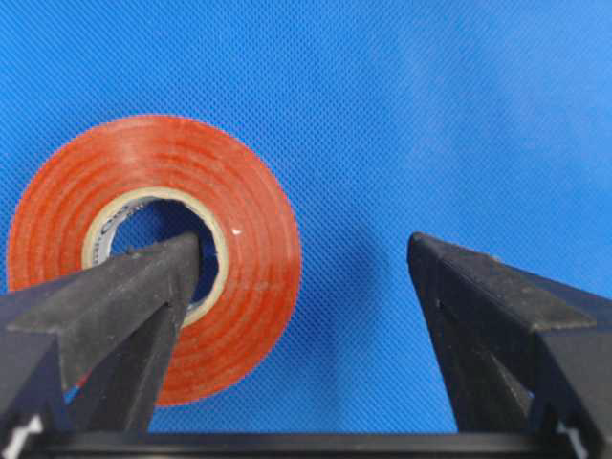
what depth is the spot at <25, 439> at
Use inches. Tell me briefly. Roughly 3.3 inches.
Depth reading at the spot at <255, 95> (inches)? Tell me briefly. Estimated at 7.0 inches.
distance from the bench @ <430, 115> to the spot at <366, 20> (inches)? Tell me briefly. I'd say 1.3 inches.
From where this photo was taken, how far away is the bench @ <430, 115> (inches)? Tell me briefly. Maybe 7.2 inches.
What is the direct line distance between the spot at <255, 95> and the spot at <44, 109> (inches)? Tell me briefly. They're about 2.4 inches apart.
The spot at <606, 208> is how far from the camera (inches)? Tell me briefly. Roughly 7.2 inches.
